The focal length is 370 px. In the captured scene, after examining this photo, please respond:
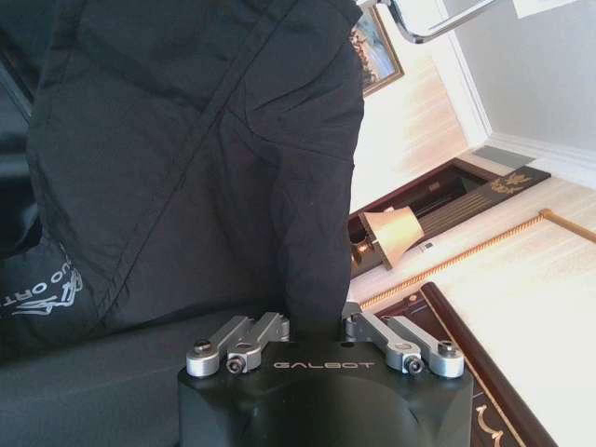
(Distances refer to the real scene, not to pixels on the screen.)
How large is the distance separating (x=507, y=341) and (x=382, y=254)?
0.930 meters

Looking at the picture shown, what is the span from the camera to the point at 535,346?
1510 mm

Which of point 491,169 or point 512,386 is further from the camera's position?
point 491,169

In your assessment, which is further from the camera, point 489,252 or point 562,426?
point 489,252

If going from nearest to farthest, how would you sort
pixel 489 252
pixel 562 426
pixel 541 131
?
pixel 562 426 → pixel 489 252 → pixel 541 131

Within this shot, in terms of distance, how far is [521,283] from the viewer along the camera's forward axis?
1829mm

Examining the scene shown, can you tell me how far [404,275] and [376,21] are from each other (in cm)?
227.7

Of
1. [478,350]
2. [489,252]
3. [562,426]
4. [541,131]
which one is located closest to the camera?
[562,426]

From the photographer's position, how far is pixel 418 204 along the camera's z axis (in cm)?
363.2

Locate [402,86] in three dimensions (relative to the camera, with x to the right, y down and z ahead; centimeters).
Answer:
(102.2, -131.4, 340.4)

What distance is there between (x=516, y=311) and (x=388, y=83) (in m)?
2.421

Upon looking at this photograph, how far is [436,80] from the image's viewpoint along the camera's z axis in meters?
3.391

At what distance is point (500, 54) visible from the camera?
9.016ft

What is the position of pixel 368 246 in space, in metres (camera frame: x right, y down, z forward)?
(0.509, 0.138, 2.491)

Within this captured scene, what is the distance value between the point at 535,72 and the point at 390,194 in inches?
62.34

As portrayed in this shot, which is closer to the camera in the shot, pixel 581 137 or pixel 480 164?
pixel 581 137

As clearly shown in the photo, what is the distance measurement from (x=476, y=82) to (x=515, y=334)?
8.507ft

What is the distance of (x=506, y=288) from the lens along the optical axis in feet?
6.091

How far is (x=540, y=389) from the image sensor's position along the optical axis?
1355 millimetres

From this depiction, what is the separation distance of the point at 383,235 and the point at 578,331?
3.698ft

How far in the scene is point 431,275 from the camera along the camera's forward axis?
226.6 cm

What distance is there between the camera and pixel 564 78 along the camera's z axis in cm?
226.1

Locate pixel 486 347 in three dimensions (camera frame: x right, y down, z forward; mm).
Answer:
(866, 547, 1625)
